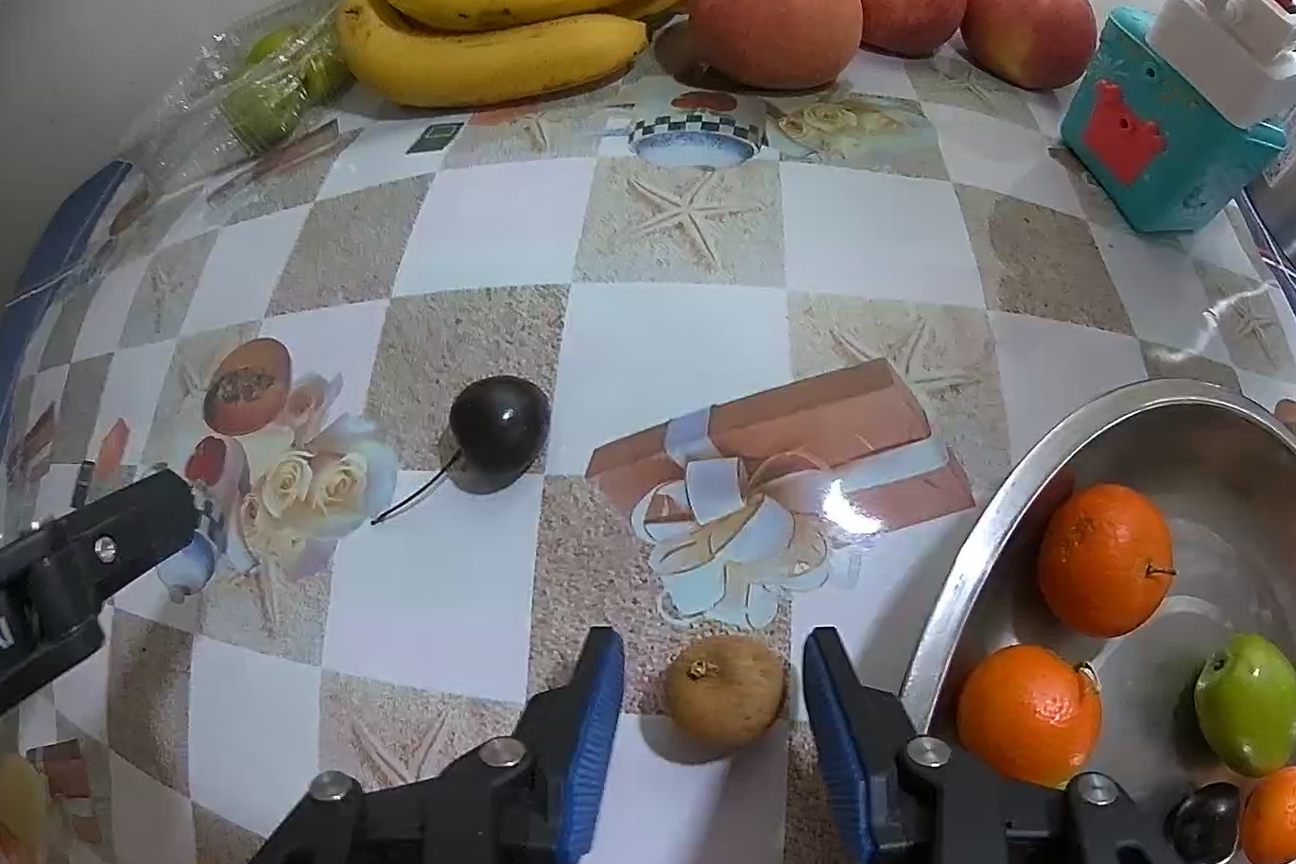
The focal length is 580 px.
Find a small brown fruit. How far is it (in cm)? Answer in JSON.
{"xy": [725, 699], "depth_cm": 11.6}
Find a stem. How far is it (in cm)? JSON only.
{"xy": [433, 480], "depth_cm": 15.3}
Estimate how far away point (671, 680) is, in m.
0.122
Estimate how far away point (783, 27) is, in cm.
16.5
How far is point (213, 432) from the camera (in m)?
0.161
